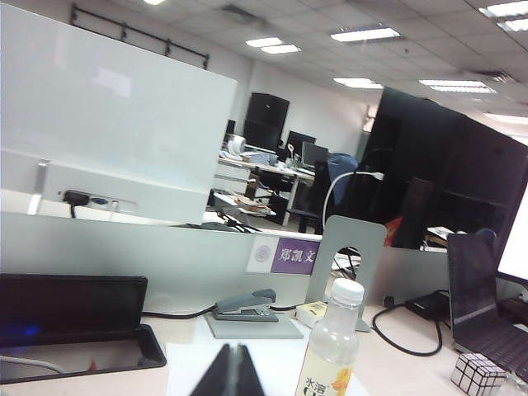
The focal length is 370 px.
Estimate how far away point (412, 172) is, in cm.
113.2
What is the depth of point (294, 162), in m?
5.325
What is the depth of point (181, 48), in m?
5.902
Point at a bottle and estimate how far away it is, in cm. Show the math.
Position in the image: (331, 354)
Opposite edges: (310, 334), (357, 346)
Size in the image = √((357 - 310)² + (346 - 334)²) = 49 px
Real size ≈ 6.1 cm
Depth = focal length · real size / size in the image = 370 · 6.1 / 49 = 46.1 cm
